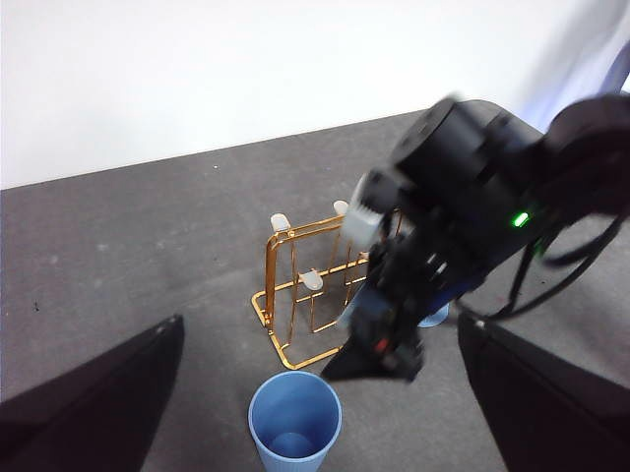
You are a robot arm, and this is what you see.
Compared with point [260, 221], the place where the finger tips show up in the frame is lower.
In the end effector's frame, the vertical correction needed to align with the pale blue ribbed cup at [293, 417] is 10.7 in down.
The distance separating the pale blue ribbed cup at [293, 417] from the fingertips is 14.8 in.
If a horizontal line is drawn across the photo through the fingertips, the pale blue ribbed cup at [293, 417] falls below it.
